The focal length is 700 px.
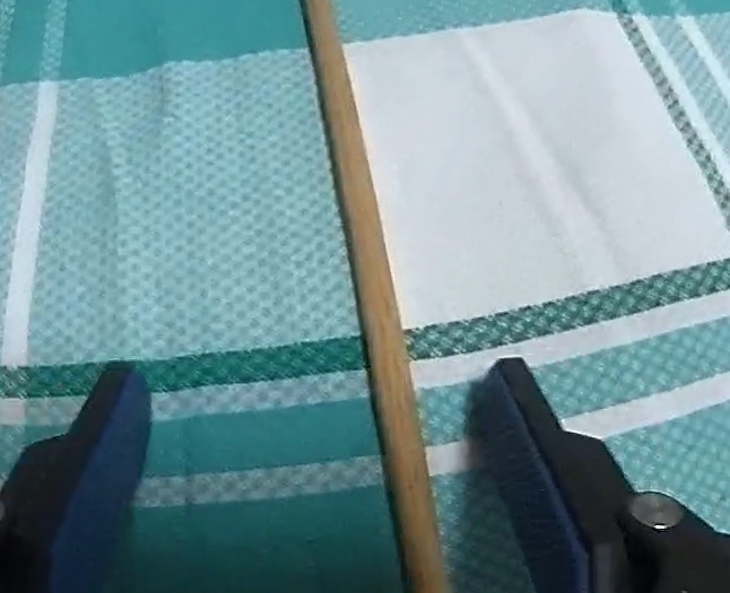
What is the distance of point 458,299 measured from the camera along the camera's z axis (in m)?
0.132

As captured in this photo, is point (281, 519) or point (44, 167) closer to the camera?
point (281, 519)

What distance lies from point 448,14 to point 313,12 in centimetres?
3.4

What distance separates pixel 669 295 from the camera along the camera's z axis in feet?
0.432

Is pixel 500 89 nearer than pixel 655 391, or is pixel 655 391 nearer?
pixel 655 391

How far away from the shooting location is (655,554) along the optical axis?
0.074m

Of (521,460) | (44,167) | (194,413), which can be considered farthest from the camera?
(44,167)

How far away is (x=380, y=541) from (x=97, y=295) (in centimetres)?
7.1

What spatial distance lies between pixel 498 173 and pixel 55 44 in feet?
0.381

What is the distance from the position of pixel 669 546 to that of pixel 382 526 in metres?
0.053

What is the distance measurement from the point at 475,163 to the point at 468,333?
38 millimetres

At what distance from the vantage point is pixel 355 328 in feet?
0.426

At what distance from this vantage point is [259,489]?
11.7cm

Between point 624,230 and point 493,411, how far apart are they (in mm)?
50

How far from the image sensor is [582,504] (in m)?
0.084

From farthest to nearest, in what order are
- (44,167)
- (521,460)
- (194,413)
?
(44,167)
(194,413)
(521,460)

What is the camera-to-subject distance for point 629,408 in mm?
123

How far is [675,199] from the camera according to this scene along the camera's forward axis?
14.1 cm

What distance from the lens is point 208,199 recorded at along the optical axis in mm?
140

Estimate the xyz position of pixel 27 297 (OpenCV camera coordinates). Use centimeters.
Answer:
(-6.8, 0.2, 13.0)

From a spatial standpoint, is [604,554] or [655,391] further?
[655,391]

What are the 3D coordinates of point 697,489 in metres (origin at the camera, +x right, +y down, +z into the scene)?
(0.062, 0.037, 0.116)

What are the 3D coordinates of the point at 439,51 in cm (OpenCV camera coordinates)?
(1.8, -5.8, 15.8)
